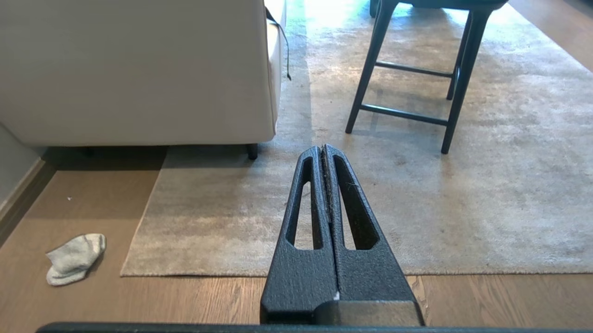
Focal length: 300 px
**Question:** Point (255, 111) vs point (191, 50): is the first one farther from the camera?
**Answer:** yes

**Question:** How much larger is the depth of point (342, 61) than that of point (74, 275)?
**Answer:** 72.6 cm

**Question:** How far from the camera would you say point (351, 152) is?
**Answer:** 111.8 cm

**Question:** What's the z-distance of point (502, 168) from the camera?
**Answer:** 107.4 cm

**Question:** Quick check: how far is point (342, 61) from point (533, 178)?
**Answer:** 99.1 cm

**Question:** Depth estimate for point (533, 178), please.
**Answer:** 104.7 cm

